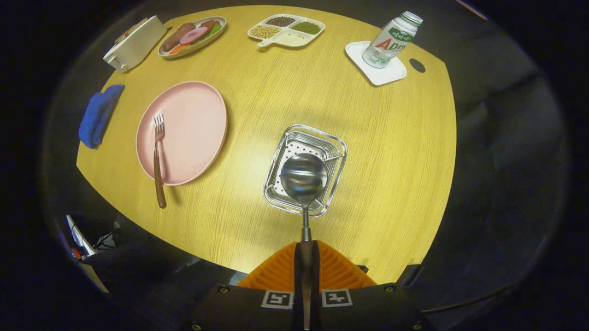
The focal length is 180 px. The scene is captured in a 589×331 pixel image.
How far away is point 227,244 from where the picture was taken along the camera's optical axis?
0.268 metres

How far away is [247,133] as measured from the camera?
29.2 centimetres

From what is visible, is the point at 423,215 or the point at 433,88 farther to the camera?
the point at 433,88

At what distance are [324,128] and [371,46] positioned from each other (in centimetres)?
23.2

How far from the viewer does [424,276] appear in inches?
9.49

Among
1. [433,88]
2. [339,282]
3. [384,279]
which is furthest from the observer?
[433,88]

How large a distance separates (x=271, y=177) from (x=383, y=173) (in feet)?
0.629

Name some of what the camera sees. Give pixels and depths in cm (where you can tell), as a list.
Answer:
- wooden table (391, 149): 29.4 cm
- pink round plate (194, 122): 28.4 cm
- perforated cutlery holder (331, 149): 28.8 cm
- spoon (304, 178)

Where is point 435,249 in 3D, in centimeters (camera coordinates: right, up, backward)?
(31.5, -21.6, -26.7)

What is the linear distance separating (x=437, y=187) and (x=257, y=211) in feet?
1.196

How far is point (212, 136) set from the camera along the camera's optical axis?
0.280 metres

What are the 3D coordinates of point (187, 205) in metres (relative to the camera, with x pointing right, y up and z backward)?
(-0.195, -0.078, -0.275)

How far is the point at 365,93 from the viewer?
0.309m

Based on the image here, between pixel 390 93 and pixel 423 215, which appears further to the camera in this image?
pixel 390 93

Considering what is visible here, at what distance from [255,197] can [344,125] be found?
0.205 metres

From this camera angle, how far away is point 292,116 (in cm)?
29.8

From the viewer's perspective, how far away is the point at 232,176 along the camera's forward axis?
282 mm

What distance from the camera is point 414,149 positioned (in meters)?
0.296
